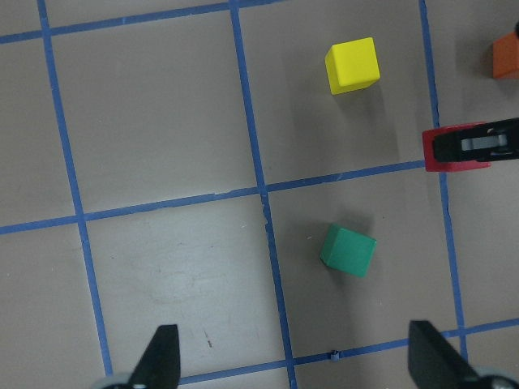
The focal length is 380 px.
To place the green cube near 349,250 at the red block near 433,165, the robot would have to move it horizontally to the right in the image.
the on-screen vertical direction for getting the green cube near 349,250 to the red block near 433,165 is up
